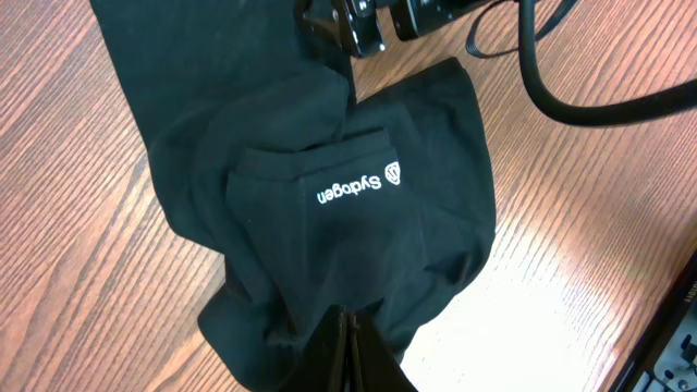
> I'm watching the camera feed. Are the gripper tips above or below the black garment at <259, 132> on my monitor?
The gripper tips appear below the black garment at <259, 132> in the shot.
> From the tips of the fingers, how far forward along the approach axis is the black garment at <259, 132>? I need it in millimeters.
Around 205 mm forward.
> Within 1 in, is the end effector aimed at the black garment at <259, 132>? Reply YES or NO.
NO
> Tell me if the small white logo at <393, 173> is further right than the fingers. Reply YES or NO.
YES
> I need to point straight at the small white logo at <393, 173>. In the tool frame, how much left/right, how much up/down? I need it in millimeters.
It's 38 mm right and 43 mm down.
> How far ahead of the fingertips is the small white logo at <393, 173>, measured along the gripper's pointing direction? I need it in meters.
0.209 m from the fingertips.
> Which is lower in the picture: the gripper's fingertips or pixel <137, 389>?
Pixel <137, 389> is lower in the picture.
